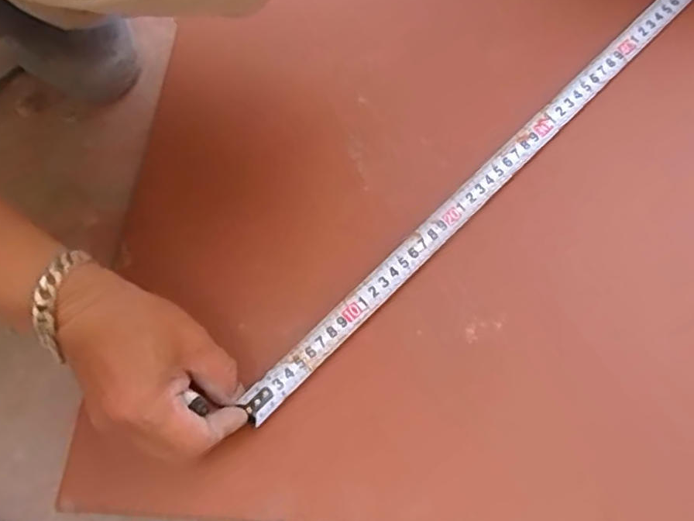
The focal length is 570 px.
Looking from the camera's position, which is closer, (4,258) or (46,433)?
(4,258)

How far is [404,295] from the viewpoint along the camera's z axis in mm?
408

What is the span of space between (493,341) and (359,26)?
0.989 ft

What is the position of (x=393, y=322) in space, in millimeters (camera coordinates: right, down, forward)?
(35, 44, 406)

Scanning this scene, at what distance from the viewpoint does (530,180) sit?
1.346ft

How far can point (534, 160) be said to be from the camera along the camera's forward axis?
413 mm

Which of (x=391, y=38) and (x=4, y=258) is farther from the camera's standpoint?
(x=391, y=38)

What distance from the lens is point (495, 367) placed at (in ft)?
1.25

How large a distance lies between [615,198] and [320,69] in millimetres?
278

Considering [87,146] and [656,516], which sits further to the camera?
[87,146]

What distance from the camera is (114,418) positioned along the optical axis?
354 millimetres

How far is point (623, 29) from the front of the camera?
1.389 ft

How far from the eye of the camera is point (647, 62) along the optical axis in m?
0.41

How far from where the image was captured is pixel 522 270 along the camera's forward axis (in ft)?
1.30

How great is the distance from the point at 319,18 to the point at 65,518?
1.444 ft

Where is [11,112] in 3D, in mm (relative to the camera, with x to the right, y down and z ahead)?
(-292, -134, 574)

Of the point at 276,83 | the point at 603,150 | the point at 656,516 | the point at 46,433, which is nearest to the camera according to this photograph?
the point at 656,516

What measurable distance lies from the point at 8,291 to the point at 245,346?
0.15 meters

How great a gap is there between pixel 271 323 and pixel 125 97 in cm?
26.7

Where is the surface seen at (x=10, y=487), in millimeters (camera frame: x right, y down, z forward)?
(-233, 161, 471)

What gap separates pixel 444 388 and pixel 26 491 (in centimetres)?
31.0

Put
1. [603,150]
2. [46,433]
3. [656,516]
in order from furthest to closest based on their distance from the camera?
[46,433] → [603,150] → [656,516]

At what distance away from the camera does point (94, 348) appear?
36.1cm
